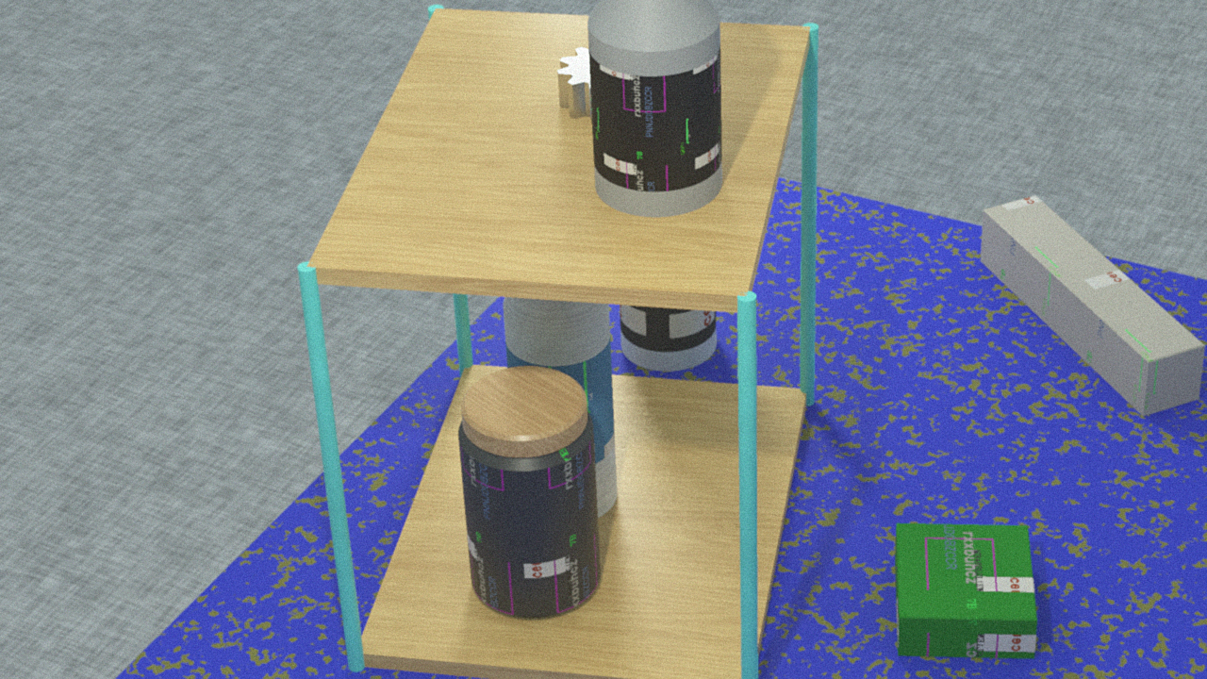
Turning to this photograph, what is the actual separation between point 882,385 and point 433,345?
4.886ft

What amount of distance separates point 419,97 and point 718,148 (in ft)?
0.649

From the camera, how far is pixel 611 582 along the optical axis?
144.0cm

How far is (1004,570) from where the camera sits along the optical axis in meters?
1.406

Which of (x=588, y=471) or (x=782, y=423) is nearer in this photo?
(x=588, y=471)

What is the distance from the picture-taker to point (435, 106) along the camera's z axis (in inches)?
54.41

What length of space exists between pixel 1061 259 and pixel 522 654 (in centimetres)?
47.7

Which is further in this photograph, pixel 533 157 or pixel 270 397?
pixel 270 397

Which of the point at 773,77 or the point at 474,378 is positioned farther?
the point at 474,378

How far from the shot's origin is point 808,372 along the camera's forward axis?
1574 mm

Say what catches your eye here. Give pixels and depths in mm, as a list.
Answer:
- jar [530, 491]: 1359 mm

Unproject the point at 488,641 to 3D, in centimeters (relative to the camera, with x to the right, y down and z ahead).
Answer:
(-6.4, 16.8, 140.2)

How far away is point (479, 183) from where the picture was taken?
131.3 cm

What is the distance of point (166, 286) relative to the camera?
317.4 centimetres

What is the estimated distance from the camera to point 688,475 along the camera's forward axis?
4.982ft

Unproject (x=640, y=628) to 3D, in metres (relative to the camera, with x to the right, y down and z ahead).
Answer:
(0.021, 0.161, 1.406)

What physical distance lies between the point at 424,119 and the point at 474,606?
0.278m

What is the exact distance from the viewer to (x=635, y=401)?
158.3cm
